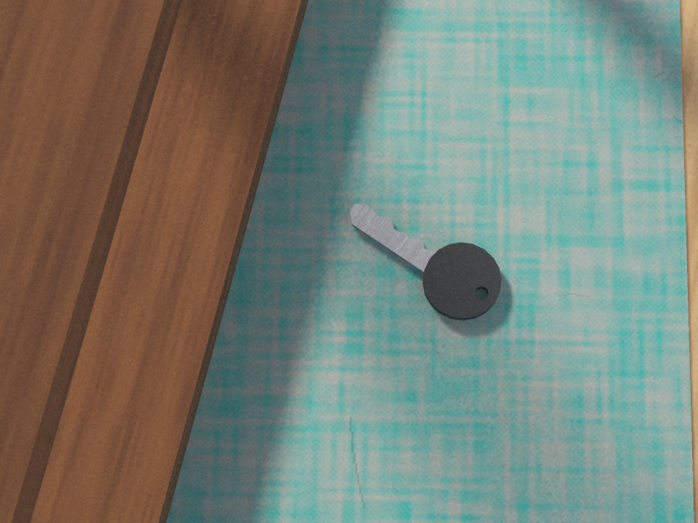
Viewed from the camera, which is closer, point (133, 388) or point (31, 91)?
point (31, 91)

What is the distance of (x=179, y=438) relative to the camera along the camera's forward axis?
57.5cm

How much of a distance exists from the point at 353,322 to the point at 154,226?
0.07m

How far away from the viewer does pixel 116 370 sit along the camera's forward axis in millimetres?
581

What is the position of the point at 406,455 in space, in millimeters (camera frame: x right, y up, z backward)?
(17, -57, -592)

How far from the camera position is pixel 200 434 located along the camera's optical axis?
23.38 inches

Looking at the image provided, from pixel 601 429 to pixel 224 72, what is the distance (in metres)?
0.15

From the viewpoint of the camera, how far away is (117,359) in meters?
0.58

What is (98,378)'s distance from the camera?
58.0cm

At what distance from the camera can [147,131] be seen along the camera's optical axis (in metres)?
0.60

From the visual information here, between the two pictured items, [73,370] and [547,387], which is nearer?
[73,370]

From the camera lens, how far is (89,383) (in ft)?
1.90

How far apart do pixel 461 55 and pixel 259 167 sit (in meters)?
0.07

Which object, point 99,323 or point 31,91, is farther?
point 99,323

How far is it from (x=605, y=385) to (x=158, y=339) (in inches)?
5.17

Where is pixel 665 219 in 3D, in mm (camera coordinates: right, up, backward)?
(95, 13, -612)

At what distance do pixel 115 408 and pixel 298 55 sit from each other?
0.414 ft

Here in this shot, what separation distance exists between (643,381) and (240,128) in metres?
0.14

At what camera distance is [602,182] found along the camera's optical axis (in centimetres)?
61.5

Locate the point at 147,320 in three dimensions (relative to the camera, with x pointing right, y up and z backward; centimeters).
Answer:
(-5.8, -1.7, -58.5)

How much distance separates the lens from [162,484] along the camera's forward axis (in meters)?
0.57
